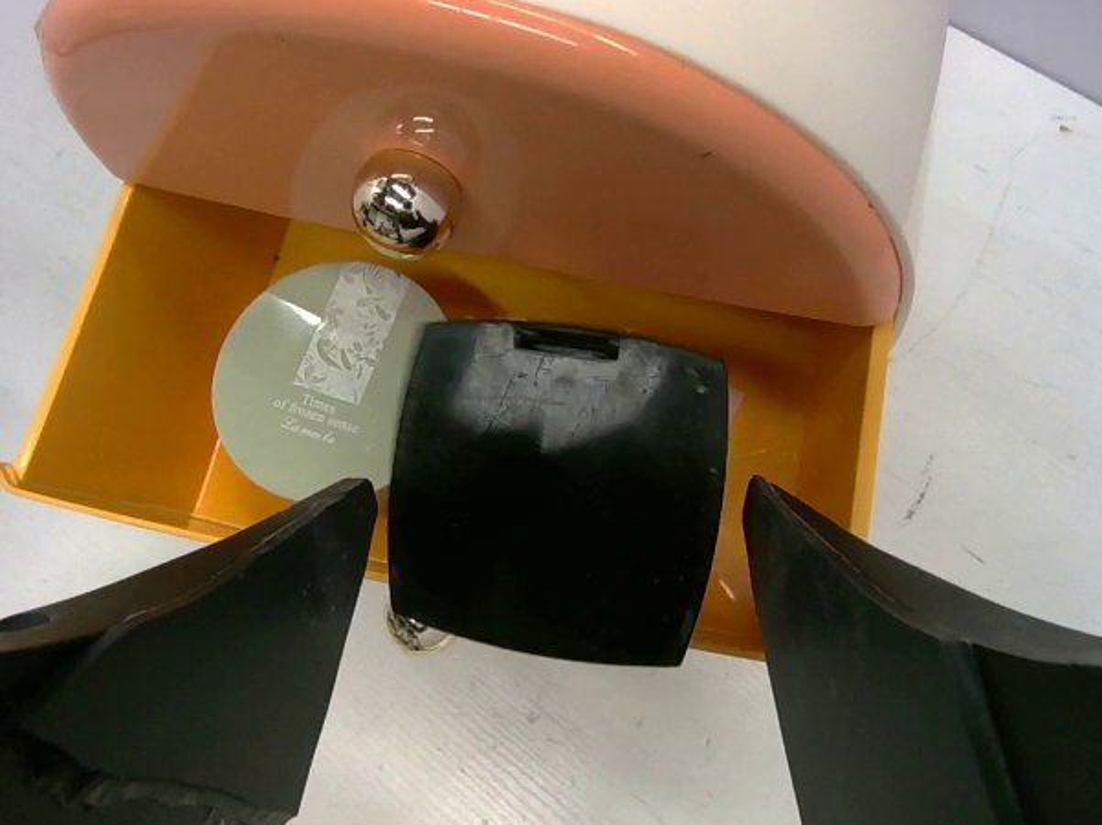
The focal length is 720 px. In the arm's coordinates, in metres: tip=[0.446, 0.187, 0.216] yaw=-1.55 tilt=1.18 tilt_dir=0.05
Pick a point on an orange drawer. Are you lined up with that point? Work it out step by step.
Orange drawer: at (551, 134)
Where the gripper would land if lowered vertically: (556, 499)
Error right in the image ≈ 0.003 m
Error up in the image ≈ 0.060 m
Image right, in the arm's axes = (cos(yaw), sin(yaw)) = (cos(-1.55), sin(-1.55)) = (0.021, -1.000)
Image up, in the arm's axes = (-sin(yaw), cos(yaw)) = (1.000, 0.021)
Move = error right × image right + error up × image up = 0.003 × (0.021, -1.000) + 0.060 × (1.000, 0.021) = (0.060, -0.002) m
Goal = tip + move = (0.446, 0.187) + (0.060, -0.002) = (0.506, 0.185) m
Length of the move = √(0.060² + (-0.002)²) = 0.060 m
Lined up (within 0.02 m)? 0.060 ≥ 0.02, so no
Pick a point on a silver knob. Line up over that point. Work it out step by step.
Silver knob: at (400, 204)
Where the gripper would land if lowered vertically: (556, 499)
Error right in the image ≈ -0.030 m
Error up in the image ≈ 0.058 m
Image right, in the arm's axes = (cos(yaw), sin(yaw)) = (cos(-1.55), sin(-1.55)) = (0.021, -1.000)
Image up, in the arm's axes = (-sin(yaw), cos(yaw)) = (1.000, 0.021)
Move = error right × image right + error up × image up = -0.030 × (0.021, -1.000) + 0.058 × (1.000, 0.021) = (0.057, 0.031) m
Goal = tip + move = (0.446, 0.187) + (0.057, 0.031) = (0.503, 0.218) m
Length of the move = √(0.057² + 0.031²) = 0.065 m
Lined up to begin with (within 0.02 m)? 0.065 ≥ 0.02, so no
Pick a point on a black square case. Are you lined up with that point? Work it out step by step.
Black square case: at (556, 492)
Where the gripper would land if lowered vertically: (556, 499)
Error right in the image ≈ 0.002 m
Error up in the image ≈ 0.000 m
Image right, in the arm's axes = (cos(yaw), sin(yaw)) = (cos(-1.55), sin(-1.55)) = (0.021, -1.000)
Image up, in the arm's axes = (-sin(yaw), cos(yaw)) = (1.000, 0.021)
Move = error right × image right + error up × image up = 0.002 × (0.021, -1.000) + 0.000 × (1.000, 0.021) = (0.000, -0.002) m
Goal = tip + move = (0.446, 0.187) + (0.000, -0.002) = (0.446, 0.185) m
Length of the move = √(0.000² + (-0.002)²) = 0.002 m
Lined up (within 0.02 m)? 0.002 < 0.02, so yes
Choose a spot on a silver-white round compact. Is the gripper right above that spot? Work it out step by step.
Silver-white round compact: at (327, 382)
Where the gripper would land if lowered vertically: (556, 499)
Error right in the image ≈ -0.074 m
Error up in the image ≈ 0.044 m
Image right, in the arm's axes = (cos(yaw), sin(yaw)) = (cos(-1.55), sin(-1.55)) = (0.021, -1.000)
Image up, in the arm's axes = (-sin(yaw), cos(yaw)) = (1.000, 0.021)
Move = error right × image right + error up × image up = -0.074 × (0.021, -1.000) + 0.044 × (1.000, 0.021) = (0.042, 0.075) m
Goal = tip + move = (0.446, 0.187) + (0.042, 0.075) = (0.488, 0.262) m
Length of the move = √(0.042² + 0.075²) = 0.086 m
Lined up (within 0.02 m)? 0.086 ≥ 0.02, so no
